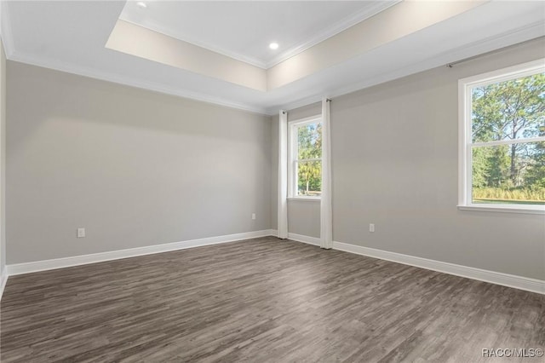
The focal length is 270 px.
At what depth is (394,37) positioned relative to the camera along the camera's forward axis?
3109mm

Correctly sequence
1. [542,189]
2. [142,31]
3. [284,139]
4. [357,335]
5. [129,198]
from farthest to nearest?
[284,139], [129,198], [142,31], [542,189], [357,335]

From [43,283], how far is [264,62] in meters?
4.37

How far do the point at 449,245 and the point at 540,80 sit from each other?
83.5 inches

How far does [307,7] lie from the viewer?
127 inches

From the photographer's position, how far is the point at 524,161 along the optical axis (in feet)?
10.1

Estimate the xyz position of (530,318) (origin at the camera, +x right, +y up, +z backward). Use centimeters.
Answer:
(221, -117, -231)

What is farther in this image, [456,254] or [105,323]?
[456,254]

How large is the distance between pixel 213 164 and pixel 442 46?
3965 mm

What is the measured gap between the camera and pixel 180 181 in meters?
4.80

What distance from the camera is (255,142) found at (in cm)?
590

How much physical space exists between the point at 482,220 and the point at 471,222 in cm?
12

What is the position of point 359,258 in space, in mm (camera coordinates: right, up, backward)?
(1353, -1194, -4195)

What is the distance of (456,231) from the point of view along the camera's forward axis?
3.43 metres

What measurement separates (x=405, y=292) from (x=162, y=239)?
3705 mm

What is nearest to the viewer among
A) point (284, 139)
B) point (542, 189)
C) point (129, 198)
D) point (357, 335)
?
point (357, 335)

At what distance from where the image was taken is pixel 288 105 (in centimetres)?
569

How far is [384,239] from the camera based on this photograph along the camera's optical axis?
417cm

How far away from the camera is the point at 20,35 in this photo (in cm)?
300

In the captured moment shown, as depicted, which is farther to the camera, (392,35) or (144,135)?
(144,135)

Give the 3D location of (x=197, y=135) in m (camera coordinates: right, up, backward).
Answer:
(-1.38, 0.86, -5.02)

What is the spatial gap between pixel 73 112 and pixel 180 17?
201 cm

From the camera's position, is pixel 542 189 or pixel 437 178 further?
pixel 437 178
